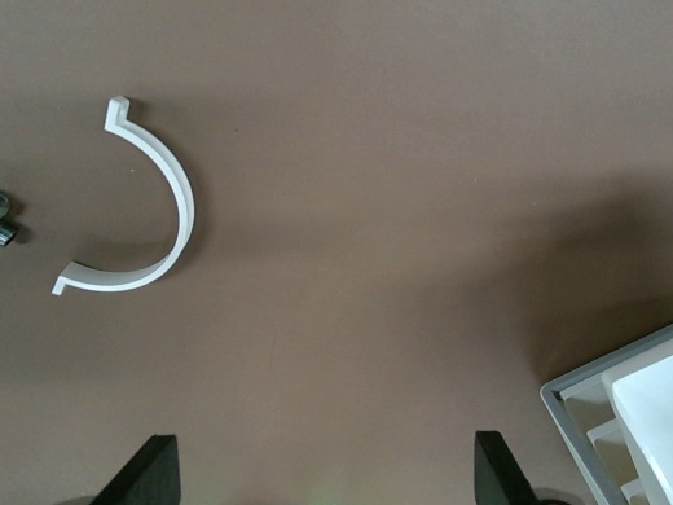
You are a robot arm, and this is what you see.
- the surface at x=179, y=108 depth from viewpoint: 16.8 inches
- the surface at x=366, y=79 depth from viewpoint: 16.5 inches
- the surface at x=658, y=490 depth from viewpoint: 12.3 inches
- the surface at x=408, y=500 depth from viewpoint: 24.7 inches
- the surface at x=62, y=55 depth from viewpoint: 16.1 inches
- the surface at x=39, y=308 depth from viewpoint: 19.9 inches
